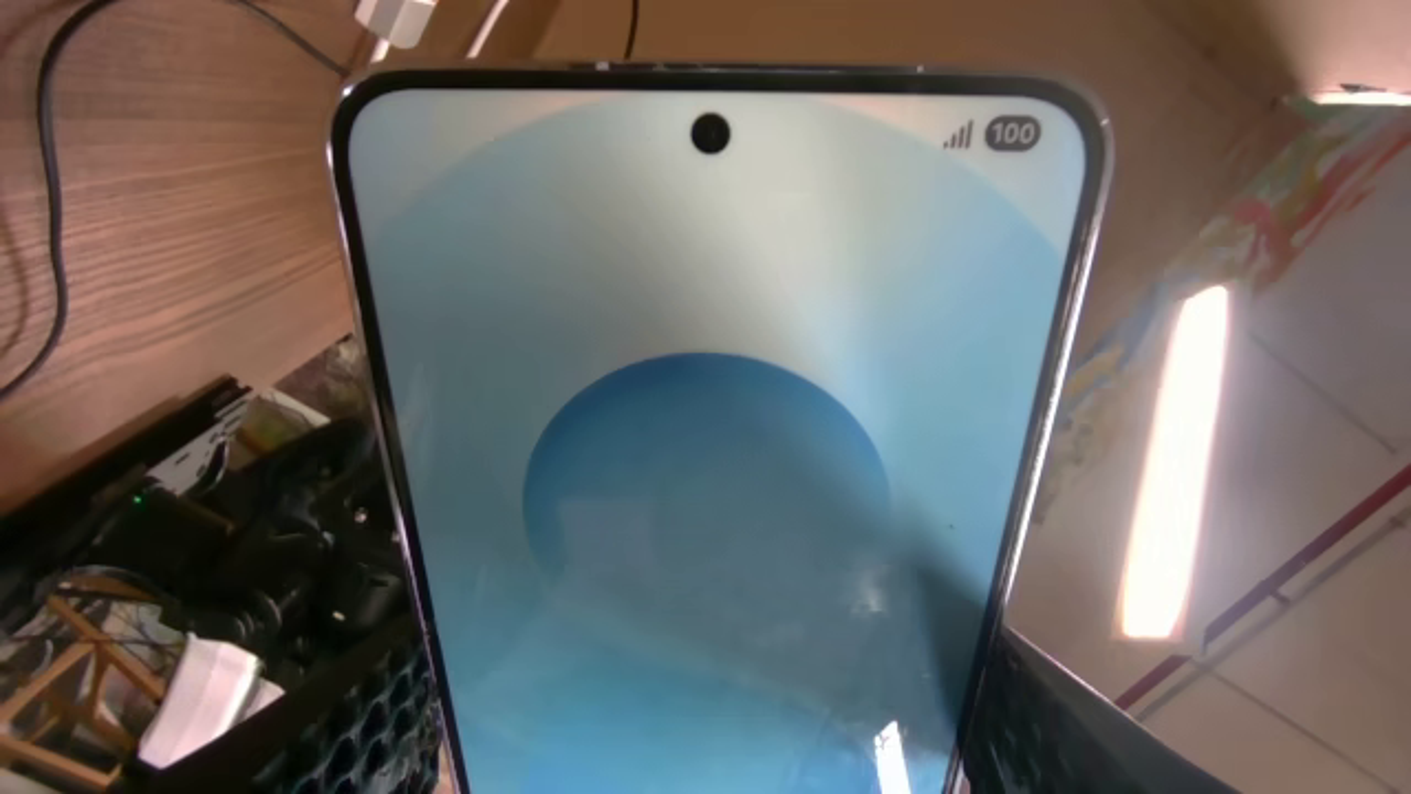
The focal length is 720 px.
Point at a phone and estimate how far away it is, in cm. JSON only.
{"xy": [717, 272], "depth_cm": 7.1}
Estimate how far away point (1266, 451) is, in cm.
254.5
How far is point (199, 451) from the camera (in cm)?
55.2
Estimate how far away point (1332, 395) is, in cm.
251.9
